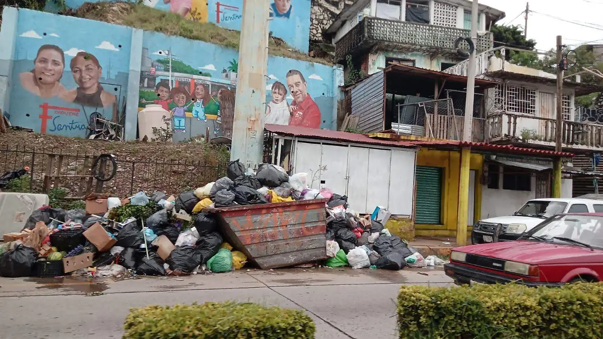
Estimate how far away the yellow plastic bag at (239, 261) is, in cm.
788.3
